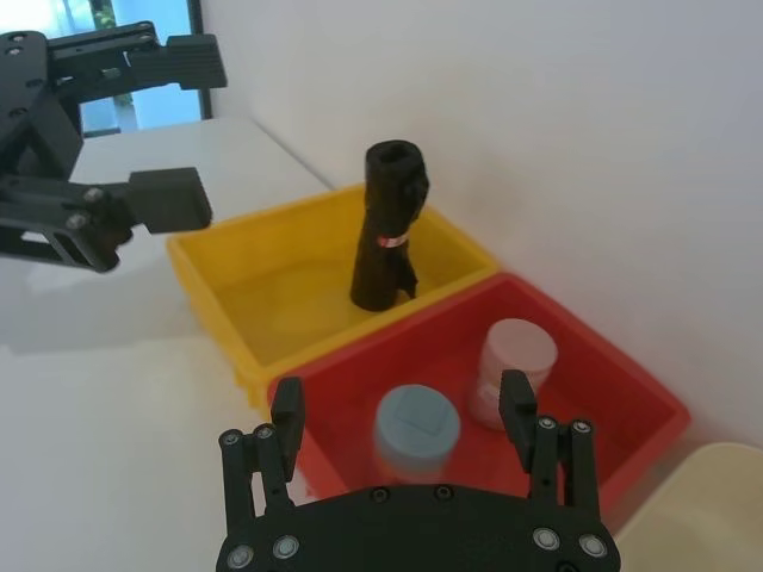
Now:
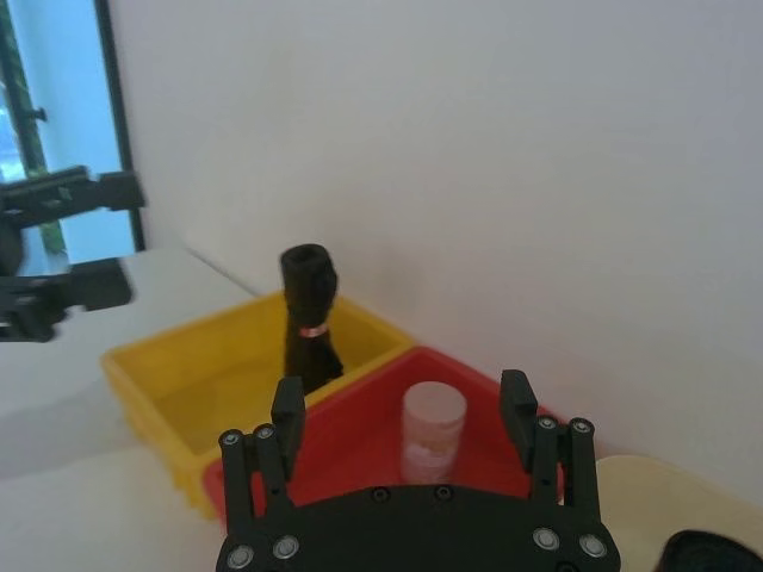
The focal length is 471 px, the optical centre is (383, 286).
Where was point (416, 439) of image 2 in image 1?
[493, 379]
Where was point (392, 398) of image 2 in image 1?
[468, 325]
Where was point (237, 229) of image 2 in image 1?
[313, 107]
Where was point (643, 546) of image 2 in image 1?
[725, 532]
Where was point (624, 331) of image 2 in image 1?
out of view
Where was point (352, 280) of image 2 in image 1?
[438, 185]
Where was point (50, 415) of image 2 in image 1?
[117, 289]
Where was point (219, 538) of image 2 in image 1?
hidden
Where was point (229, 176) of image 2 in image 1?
[309, 44]
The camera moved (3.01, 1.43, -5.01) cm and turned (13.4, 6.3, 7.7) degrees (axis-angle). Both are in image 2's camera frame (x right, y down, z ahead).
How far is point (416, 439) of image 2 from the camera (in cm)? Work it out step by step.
Same point in image 1: (493, 379)
Lens distortion: small
Corrected for the turn = (493, 379) rotated by (-13.4, -6.3, -7.7) degrees = (465, 484)
Disparity in x = 465 − 416 = 49 px
Pixels from centre = 465 − 383 = 82 px
Depth = (focal length × move right − pixels from centre × move ahead) / disparity = (471 × 3.01 − 82 × (-5.01)) / 49 = (1417.71 − (-410.82)) / 49 = 1828.53 / 49 = 37.3 cm
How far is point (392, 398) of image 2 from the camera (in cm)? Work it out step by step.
Same point in image 1: (468, 325)
Lens distortion: small
Corrected for the turn = (468, 325) rotated by (-13.4, -6.3, -7.7) degrees = (430, 430)
Disparity in x = 430 − 392 = 38 px
Pixels from centre = 430 − 383 = 47 px
Depth = (focal length × move right − pixels from centre × move ahead) / disparity = (471 × 3.01 − 47 × (-5.01)) / 38 = (1417.71 − (-235.47)) / 38 = 1653.18 / 38 = 43.5 cm
